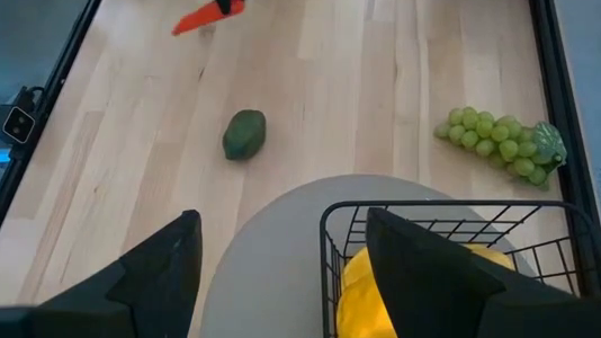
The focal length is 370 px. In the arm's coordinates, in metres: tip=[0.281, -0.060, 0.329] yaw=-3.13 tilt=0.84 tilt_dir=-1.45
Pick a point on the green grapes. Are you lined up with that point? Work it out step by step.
Green grapes: pixel (500, 142)
Spot straight below the gripper: (292, 321)
Error right in the image ≈ 0.252 m
Error up in the image ≈ 0.190 m
Image right, in the arm's axes = (cos(yaw), sin(yaw)) = (cos(-3.13), sin(-3.13)) = (-1.000, -0.012)
Image up, in the arm's axes = (-sin(yaw), cos(yaw)) = (0.012, -1.000)
Move = error right × image right + error up × image up = 0.252 × (-1.000, -0.012) + 0.190 × (0.012, -1.000) = (-0.250, -0.193) m
Goal = tip + move = (0.281, -0.060) + (-0.250, -0.193) = (0.031, -0.253) m
Length of the move = √((-0.250)² + (-0.193)²) = 0.316 m
Lined up (within 0.02 m)? 0.316 ≥ 0.02, so no
